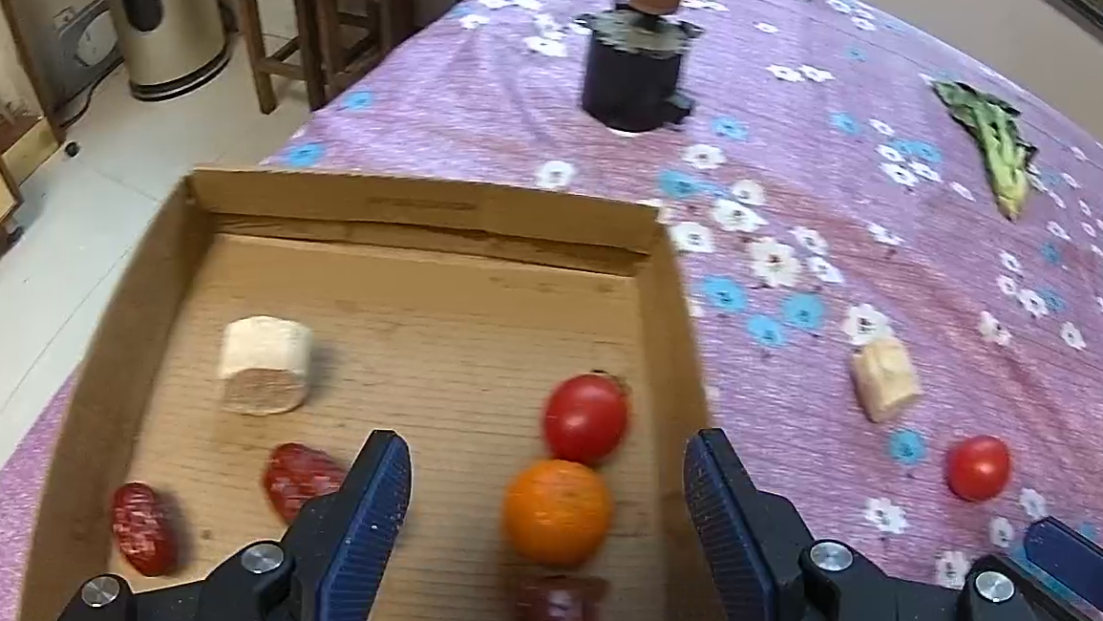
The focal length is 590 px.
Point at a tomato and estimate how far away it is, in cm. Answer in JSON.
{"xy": [586, 418], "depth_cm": 18.6}
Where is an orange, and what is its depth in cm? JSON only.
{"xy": [556, 514], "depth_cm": 16.4}
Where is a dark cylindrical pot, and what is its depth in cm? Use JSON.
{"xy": [634, 70], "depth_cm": 30.2}
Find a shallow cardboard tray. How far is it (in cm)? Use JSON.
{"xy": [422, 213], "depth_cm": 23.2}
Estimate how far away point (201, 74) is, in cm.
153.5
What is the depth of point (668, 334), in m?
0.218
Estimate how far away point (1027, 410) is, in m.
0.234
